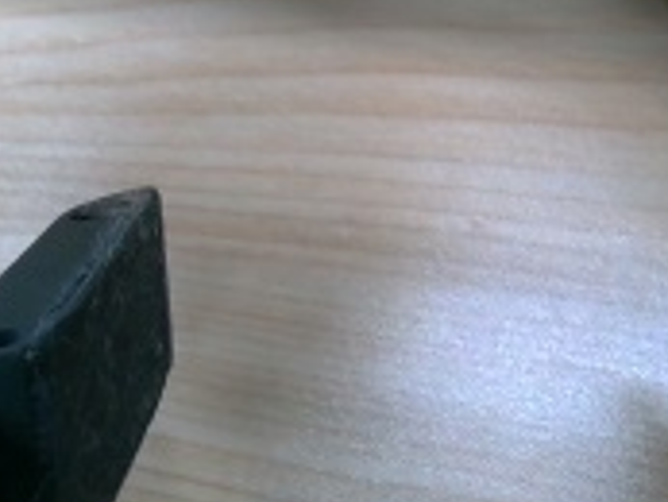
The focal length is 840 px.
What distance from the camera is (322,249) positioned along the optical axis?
0.132 metres

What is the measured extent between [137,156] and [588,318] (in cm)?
7.9

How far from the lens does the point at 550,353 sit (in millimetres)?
120

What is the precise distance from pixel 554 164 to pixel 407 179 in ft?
0.079

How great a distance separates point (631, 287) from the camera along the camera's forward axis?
0.406ft

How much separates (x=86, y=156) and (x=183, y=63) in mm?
25

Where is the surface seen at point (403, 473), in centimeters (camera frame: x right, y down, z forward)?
(0.9, 3.0, 11.4)

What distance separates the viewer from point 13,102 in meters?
0.153

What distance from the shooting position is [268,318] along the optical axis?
0.418ft

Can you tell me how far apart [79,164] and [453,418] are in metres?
0.076

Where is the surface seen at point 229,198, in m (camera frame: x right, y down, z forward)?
(-0.017, -0.009, 0.138)

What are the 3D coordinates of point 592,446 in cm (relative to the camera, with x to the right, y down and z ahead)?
(3.5, 2.6, 11.3)

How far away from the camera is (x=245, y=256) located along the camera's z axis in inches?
5.23

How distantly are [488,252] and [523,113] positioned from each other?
2.8cm

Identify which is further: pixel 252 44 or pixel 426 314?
pixel 252 44

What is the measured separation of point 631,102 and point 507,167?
1.00 inches

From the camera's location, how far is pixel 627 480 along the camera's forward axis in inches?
4.35

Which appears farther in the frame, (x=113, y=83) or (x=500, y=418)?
(x=113, y=83)

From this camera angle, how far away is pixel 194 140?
0.475ft

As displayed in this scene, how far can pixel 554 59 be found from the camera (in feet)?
0.481

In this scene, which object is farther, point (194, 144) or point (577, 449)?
point (194, 144)
